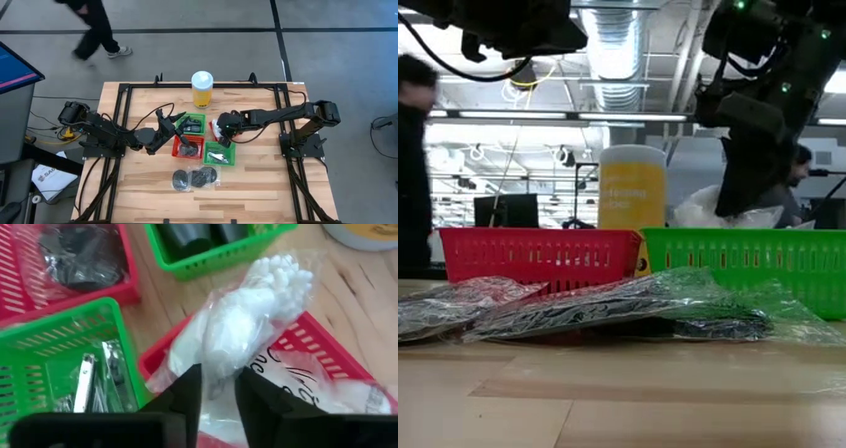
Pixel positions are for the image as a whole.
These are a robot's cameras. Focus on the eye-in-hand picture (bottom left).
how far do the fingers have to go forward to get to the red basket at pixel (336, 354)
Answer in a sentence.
In the gripper's forward direction, the gap from the tips to the red basket at pixel (336, 354) measures 1.0 inches.
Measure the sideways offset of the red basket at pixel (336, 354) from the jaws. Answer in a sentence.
Centering the tool tip on the red basket at pixel (336, 354) calls for a sideways translation of 3.2 inches to the right.
